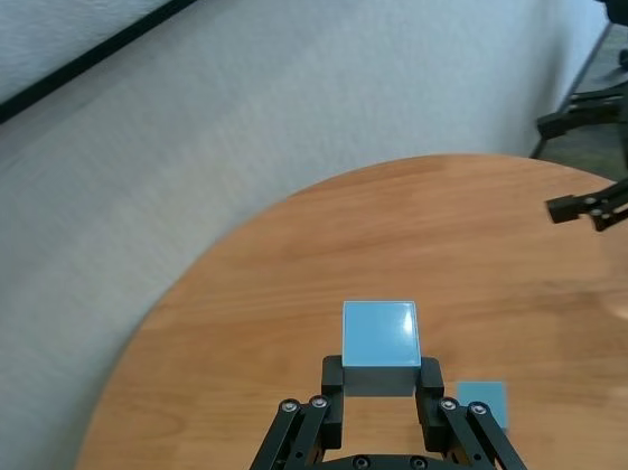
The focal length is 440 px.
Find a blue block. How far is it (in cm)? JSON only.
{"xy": [382, 348], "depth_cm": 16.9}
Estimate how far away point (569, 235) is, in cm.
41.1
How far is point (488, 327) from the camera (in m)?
0.37
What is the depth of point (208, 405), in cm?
39.9
